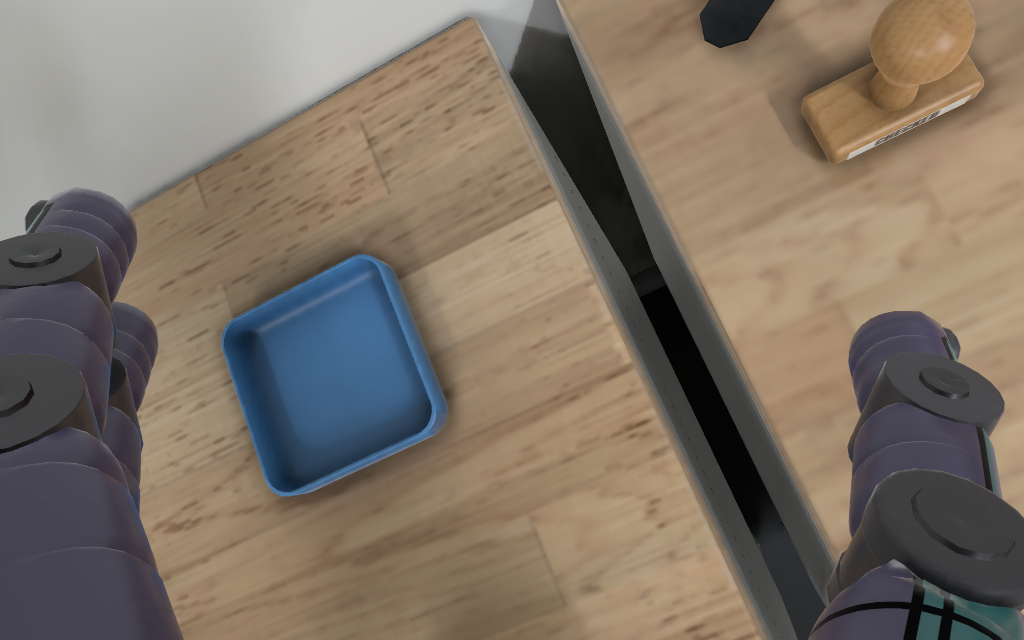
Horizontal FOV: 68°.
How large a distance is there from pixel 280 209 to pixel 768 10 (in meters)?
0.25

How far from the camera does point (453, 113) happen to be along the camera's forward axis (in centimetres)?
37.1

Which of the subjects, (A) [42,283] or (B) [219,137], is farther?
(B) [219,137]

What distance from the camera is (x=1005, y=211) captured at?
302 millimetres

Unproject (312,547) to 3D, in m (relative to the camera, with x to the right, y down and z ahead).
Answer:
(-0.095, 0.109, 0.360)

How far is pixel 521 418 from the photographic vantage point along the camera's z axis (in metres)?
0.34

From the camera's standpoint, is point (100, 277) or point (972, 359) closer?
point (100, 277)

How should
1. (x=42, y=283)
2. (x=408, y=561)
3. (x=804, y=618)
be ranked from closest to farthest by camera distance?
(x=42, y=283), (x=408, y=561), (x=804, y=618)

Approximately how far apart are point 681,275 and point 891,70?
0.700ft

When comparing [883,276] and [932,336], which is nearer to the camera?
[932,336]

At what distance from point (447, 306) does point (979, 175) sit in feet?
0.76

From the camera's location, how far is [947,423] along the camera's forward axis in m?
0.08

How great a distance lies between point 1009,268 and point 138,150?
395mm

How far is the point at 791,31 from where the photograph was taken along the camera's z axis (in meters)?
0.33

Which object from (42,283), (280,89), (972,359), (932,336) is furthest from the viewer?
(280,89)

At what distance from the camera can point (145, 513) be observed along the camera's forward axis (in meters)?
0.39

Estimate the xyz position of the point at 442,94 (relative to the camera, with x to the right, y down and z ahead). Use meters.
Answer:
(-0.034, -0.112, 0.374)

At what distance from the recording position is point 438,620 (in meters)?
0.34

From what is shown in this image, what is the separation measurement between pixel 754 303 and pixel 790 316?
0.051 feet

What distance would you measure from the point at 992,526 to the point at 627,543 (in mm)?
272

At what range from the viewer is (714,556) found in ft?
1.03

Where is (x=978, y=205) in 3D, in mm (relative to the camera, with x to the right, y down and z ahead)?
(188, -46, 304)

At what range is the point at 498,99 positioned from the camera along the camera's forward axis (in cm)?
36.5
